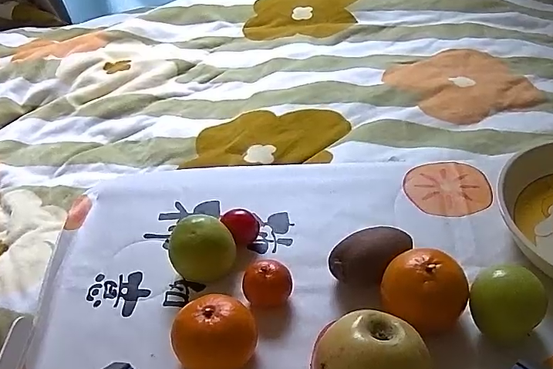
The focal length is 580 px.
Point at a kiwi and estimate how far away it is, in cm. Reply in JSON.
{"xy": [361, 256], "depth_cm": 41.7}
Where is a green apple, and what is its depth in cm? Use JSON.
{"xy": [507, 295], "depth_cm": 37.1}
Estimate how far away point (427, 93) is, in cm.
100.3
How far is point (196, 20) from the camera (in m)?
1.311
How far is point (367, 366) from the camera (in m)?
0.324
